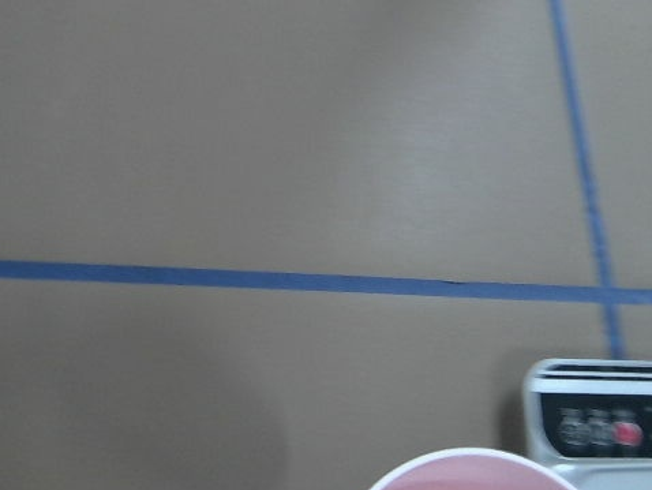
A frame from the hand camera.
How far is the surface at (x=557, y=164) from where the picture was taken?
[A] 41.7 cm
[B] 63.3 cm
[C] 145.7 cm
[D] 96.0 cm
[A] 41.7 cm
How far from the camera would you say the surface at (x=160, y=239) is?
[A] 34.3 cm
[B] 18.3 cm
[A] 34.3 cm
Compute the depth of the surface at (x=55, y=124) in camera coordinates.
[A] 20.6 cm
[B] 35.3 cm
[B] 35.3 cm
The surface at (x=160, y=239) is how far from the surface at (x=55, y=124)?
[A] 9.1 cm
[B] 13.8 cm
[A] 9.1 cm
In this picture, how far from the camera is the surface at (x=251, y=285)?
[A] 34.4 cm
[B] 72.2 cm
[A] 34.4 cm
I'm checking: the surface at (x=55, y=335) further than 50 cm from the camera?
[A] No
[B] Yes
[A] No
